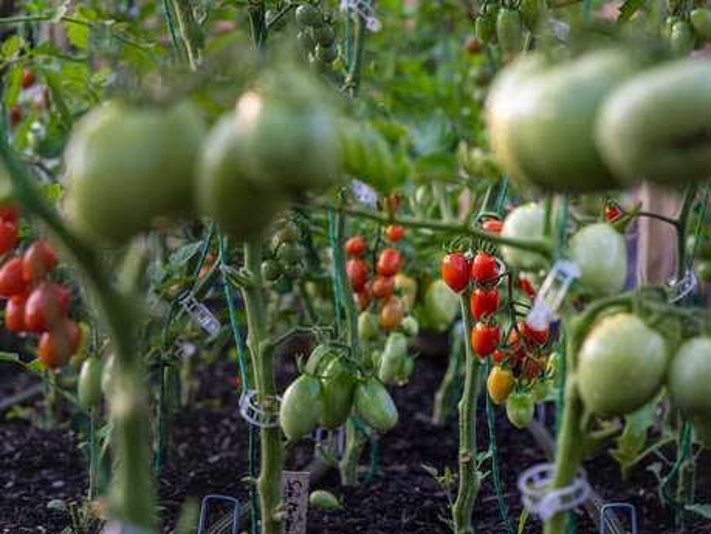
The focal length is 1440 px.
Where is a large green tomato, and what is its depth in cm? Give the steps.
Pixel: (555, 119)
Edge pixels: (525, 178), (586, 54)
Size in pixels = √((586 − 525)² + (178 − 54)²) = 138 px
True size ≈ 6.8 cm
Distance = focal length × true size / size in pixels = 1440 × 6.8 / 138 = 71.0 cm
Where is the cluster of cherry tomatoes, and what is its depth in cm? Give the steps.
Pixel: (380, 279)
Edge pixels: (360, 236), (386, 328)
Size in pixels = √((386 − 360)² + (328 − 236)²) = 96 px
True size ≈ 10.3 cm
Distance = focal length × true size / size in pixels = 1440 × 10.3 / 96 = 154.5 cm
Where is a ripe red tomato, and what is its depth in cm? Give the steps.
Pixel: (45, 307)
Edge pixels: (28, 328), (61, 287)
Size in pixels = √((61 − 28)² + (328 − 287)²) = 53 px
True size ≈ 3.3 cm
Distance = focal length × true size / size in pixels = 1440 × 3.3 / 53 = 89.7 cm
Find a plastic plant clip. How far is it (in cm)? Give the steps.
Pixel: (552, 294)
Edge pixels: (533, 328), (570, 262)
Size in pixels = √((570 − 533)² + (328 − 262)²) = 76 px
True size ≈ 4.4 cm
Distance = focal length × true size / size in pixels = 1440 × 4.4 / 76 = 83.4 cm
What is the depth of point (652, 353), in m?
0.783
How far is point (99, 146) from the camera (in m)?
0.705
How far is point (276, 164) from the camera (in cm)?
69.0
